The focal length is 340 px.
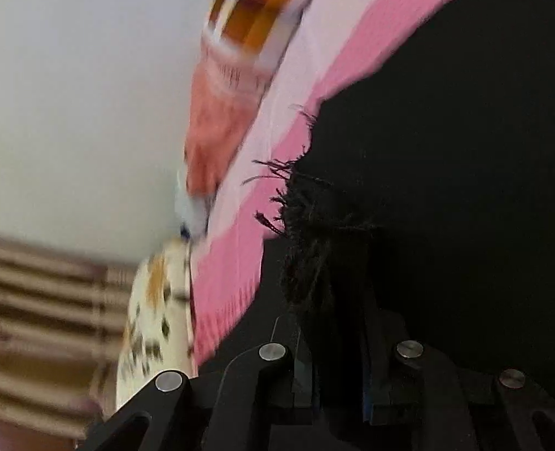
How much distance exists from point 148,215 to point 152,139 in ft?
1.080

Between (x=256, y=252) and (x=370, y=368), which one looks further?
(x=256, y=252)

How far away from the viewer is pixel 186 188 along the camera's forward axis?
0.759 meters

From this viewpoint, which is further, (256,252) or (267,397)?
(256,252)

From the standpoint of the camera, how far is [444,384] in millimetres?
63

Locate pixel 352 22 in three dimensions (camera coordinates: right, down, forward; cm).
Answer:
(7.0, -20.6, 29.0)

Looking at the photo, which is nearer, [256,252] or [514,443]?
[514,443]

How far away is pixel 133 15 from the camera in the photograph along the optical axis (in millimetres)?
526

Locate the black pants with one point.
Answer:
(529, 182)

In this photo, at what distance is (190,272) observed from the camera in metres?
0.889

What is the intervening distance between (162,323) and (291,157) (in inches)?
26.18

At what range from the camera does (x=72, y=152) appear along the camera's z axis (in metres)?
0.793

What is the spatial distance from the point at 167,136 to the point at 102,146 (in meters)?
0.191

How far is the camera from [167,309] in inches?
33.28

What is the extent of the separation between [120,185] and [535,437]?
103.8 centimetres

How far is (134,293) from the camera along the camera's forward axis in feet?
3.489

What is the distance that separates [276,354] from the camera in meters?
0.083

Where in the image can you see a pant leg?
(305,210)

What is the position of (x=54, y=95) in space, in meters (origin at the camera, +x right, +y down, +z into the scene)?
(-0.556, -0.290, 0.641)
